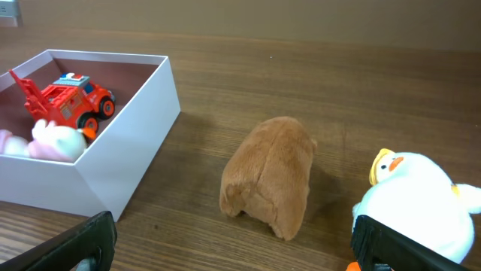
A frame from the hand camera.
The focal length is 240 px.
Prompt: Please provide the camera-relative position of the brown plush as an (x, y, z) triple in metres, using the convention x right, y up, z backward.
Response: (0.021, -0.042, -0.195)

Prompt: State the position of the red toy fire truck relative to the fingertips of the gripper as x, y, z values in metres, with the camera axes being x right, y up, z backward.
Response: (-0.211, 0.077, -0.215)

